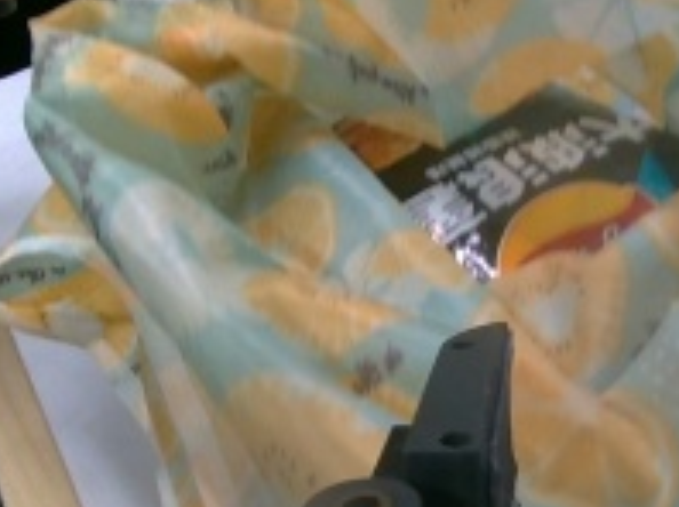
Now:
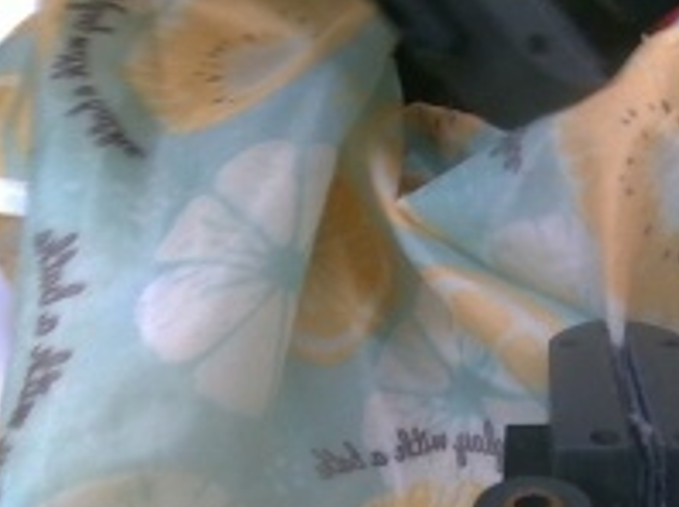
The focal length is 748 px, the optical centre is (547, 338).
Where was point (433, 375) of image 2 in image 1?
hidden
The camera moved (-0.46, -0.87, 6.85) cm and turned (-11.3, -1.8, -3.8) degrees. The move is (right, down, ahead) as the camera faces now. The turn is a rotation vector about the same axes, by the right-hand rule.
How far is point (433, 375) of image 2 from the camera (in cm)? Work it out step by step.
Same point in image 1: hidden, so can't triangulate
Depth ≈ 12.2 cm
